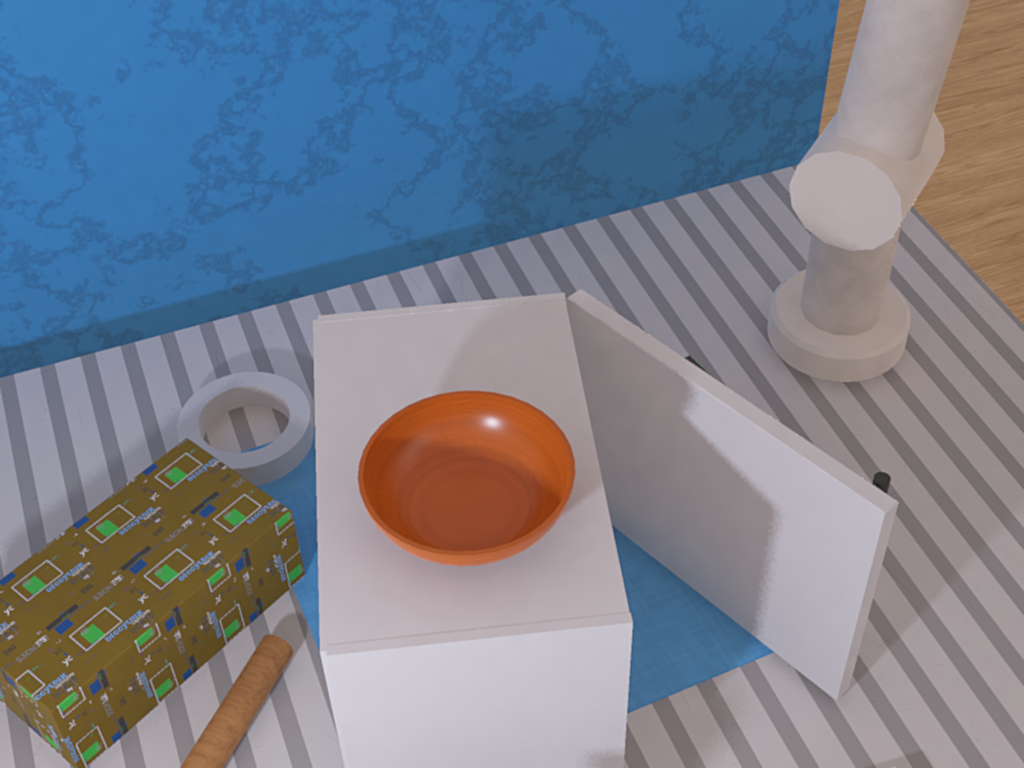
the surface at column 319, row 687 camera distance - 1025 mm.
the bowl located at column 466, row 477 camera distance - 875 mm.
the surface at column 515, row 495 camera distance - 864 mm.
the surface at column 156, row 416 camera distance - 1217 mm.
